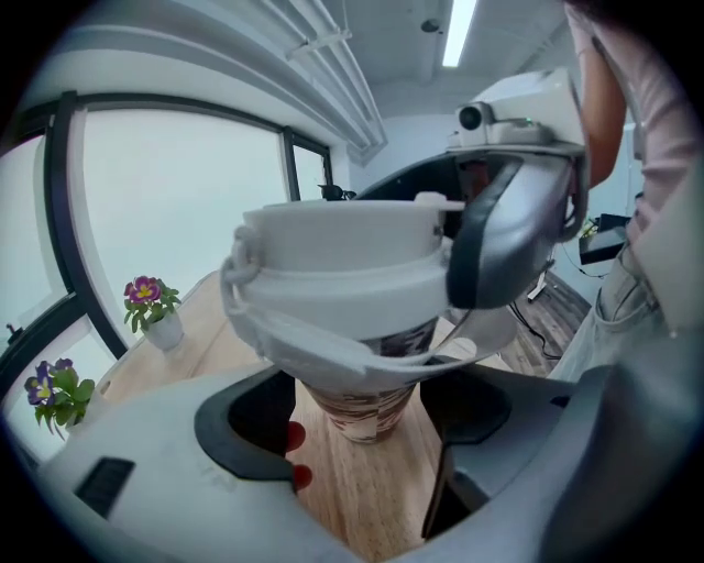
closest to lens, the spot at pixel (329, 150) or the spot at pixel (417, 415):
the spot at pixel (417, 415)
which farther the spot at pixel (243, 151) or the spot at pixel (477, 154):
the spot at pixel (243, 151)
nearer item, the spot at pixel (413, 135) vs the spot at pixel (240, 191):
the spot at pixel (240, 191)
